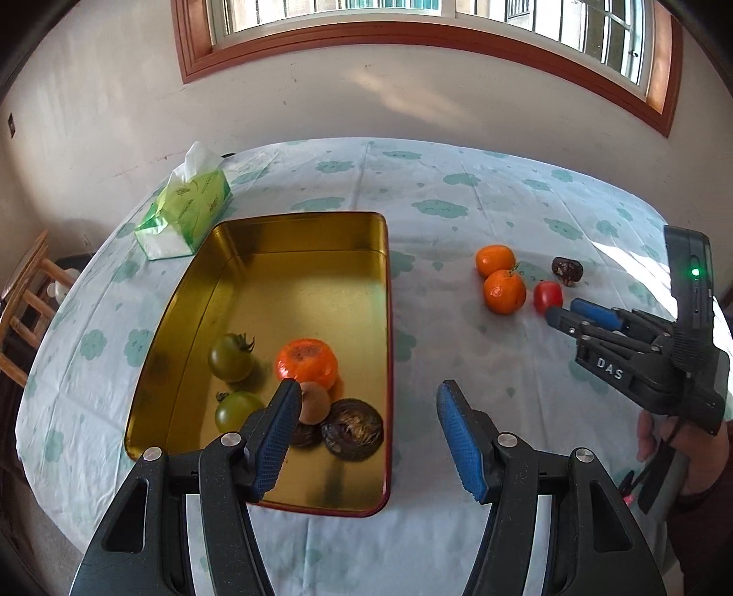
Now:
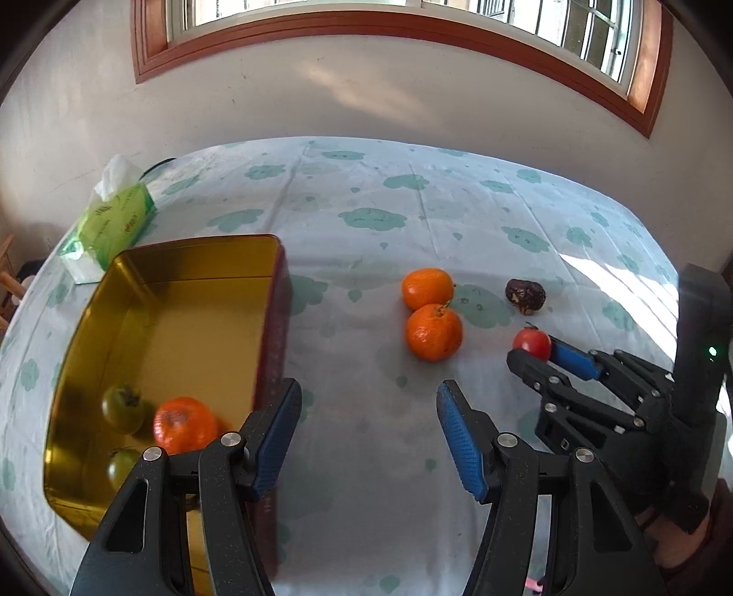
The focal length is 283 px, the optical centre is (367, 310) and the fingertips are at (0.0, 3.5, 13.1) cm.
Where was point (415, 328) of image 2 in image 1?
[492, 287]
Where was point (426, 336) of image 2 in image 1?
[501, 291]
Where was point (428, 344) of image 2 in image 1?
[503, 298]
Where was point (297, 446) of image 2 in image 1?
[406, 379]
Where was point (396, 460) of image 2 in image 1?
[484, 388]
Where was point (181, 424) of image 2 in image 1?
[310, 358]
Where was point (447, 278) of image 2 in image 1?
[510, 251]
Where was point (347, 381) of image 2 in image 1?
[441, 328]
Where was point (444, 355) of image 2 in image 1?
[514, 307]
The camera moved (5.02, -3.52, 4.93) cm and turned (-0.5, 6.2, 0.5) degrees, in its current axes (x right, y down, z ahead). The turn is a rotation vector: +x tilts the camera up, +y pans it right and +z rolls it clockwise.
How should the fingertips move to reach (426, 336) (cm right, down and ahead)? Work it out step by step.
Match in image 1: (501, 291)
Lens distortion: small
Corrected for the turn = (501, 291) rotated by (0.5, -6.2, -0.5) degrees = (465, 288)
Shift in y = 288 − 336 = -48 px
Pixels from centre = 288 − 310 = -22 px
Depth = (focal length × move down − pixels from centre × move ahead) ÷ shift = (283 × (-3.52) − (-22) × 4.93) ÷ (-48) = (-996.16 − (-108.46)) ÷ (-48) = -887.7 ÷ (-48) = 18.5 cm
Right of the camera = (x − centre x) × depth ÷ focal length = (426 − 367) × 18.5 ÷ 283 = 3.9 cm
Down from the camera = (y − centre y) × depth ÷ focal length = (336 − 310) × 18.5 ÷ 283 = 1.7 cm
Offset = (right, down, depth) − fingertips = (3.9, 1.7, 18.5) − (0.0, 3.5, 13.1) = (3.9, -1.8, 5.4) cm
Between the fingers? no
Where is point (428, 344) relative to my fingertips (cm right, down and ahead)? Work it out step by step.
Match in image 1: (503, 298)
Lens distortion: small
Corrected for the turn = (503, 298) rotated by (0.5, -6.2, -0.5) degrees = (467, 295)
Shift in y = 295 − 344 = -49 px
Pixels from centre = 295 − 310 = -15 px
Depth = (focal length × move down − pixels from centre × move ahead) ÷ shift = (283 × (-3.52) − (-15) × 4.93) ÷ (-49) = (-996.16 − (-73.95)) ÷ (-49) = -922.21 ÷ (-49) = 18.8 cm
Right of the camera ≈ 4.2 cm
Down from the camera ≈ 2.3 cm
Offset = (right, down, depth) − fingertips = (4.2, 2.3, 18.8) − (0.0, 3.5, 13.1) = (4.2, -1.2, 5.7) cm
Between the fingers? no
